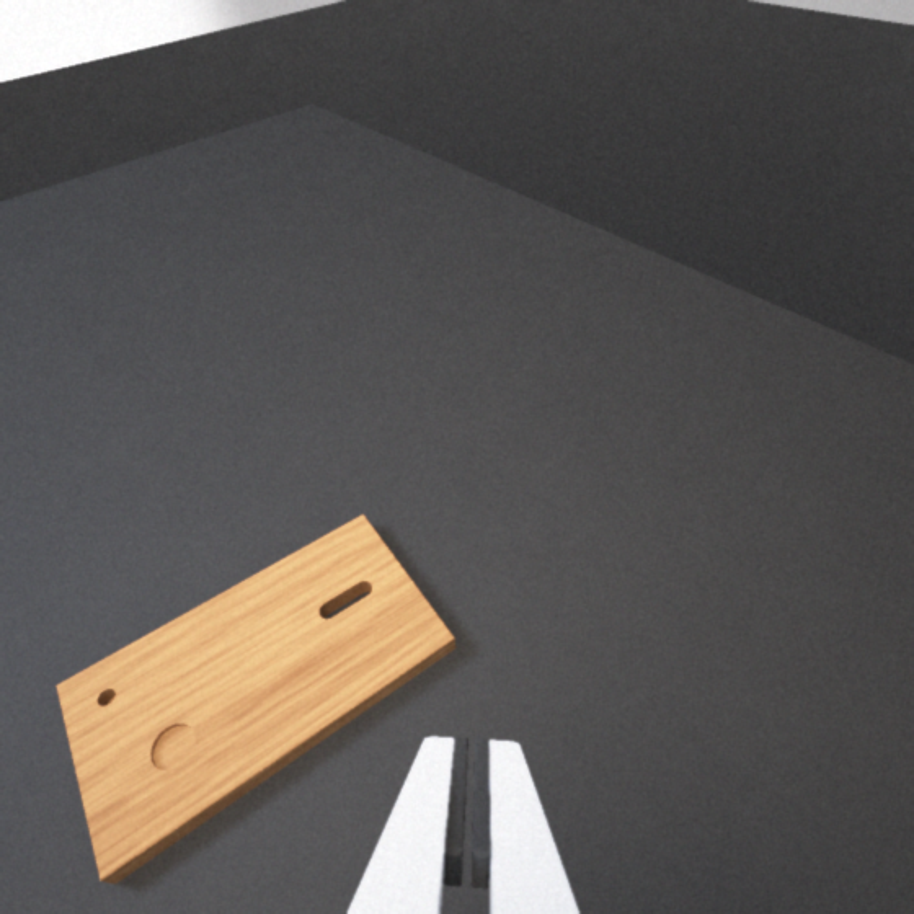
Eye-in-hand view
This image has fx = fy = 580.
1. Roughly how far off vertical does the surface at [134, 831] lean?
90 degrees.
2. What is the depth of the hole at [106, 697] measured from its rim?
1 cm.
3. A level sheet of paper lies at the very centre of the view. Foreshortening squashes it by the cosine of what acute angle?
42 degrees.
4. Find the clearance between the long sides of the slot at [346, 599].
1 cm.
